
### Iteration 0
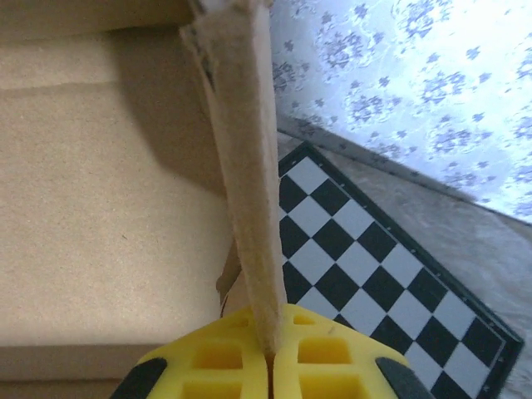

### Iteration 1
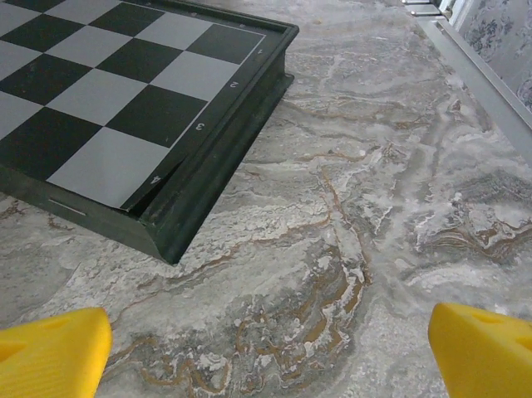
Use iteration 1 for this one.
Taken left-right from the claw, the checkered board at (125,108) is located 77 mm to the left.
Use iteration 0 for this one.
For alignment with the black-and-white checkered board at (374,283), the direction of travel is right.
